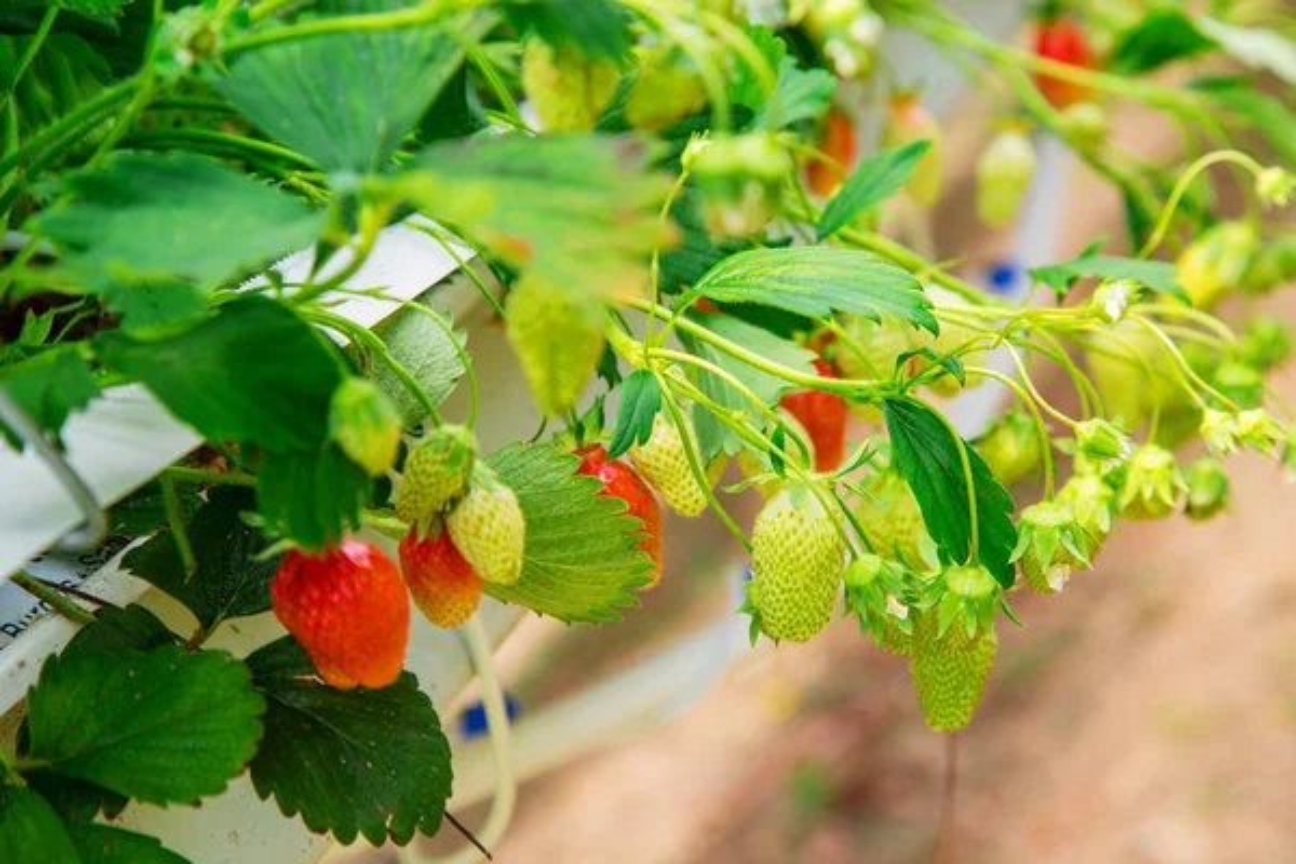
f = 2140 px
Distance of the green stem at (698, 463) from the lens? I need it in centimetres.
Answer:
50.5 cm
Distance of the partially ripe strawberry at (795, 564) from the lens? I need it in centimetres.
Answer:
49.7 cm
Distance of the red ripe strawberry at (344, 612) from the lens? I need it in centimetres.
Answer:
46.6 cm
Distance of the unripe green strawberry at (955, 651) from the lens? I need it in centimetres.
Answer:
50.6 cm
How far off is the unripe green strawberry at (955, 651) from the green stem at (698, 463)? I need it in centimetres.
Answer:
7.5 cm
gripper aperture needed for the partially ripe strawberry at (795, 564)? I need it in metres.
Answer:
0.021 m
